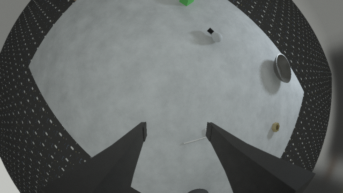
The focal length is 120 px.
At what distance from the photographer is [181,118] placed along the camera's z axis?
31.0 cm

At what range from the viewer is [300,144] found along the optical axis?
1164 mm

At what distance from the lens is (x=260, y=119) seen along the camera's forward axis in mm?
334

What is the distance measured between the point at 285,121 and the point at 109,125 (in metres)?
0.64

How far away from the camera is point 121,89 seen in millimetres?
300

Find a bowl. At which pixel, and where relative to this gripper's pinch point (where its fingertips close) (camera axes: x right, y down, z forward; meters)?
(282, 68), offset (0.456, -0.152, 0.216)

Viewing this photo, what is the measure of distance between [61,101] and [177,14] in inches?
18.29

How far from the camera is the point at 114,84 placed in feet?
0.98

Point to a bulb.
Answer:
(215, 35)

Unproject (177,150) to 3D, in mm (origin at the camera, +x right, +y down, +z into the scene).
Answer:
(18, 144, 304)

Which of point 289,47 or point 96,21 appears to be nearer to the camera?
point 96,21

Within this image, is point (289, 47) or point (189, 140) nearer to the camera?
point (189, 140)

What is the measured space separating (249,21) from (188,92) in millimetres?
395

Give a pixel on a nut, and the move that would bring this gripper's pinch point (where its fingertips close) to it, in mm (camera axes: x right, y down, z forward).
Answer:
(274, 127), offset (367, 75, 190)

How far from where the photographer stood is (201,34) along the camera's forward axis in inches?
13.05

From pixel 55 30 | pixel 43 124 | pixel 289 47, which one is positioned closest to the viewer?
pixel 55 30

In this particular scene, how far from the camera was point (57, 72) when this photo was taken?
0.28 metres

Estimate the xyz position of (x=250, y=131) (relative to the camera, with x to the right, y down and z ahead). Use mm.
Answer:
(252, 113, 327)

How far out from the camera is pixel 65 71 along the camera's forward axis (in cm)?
28.5

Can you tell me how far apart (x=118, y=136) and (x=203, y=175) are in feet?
0.89
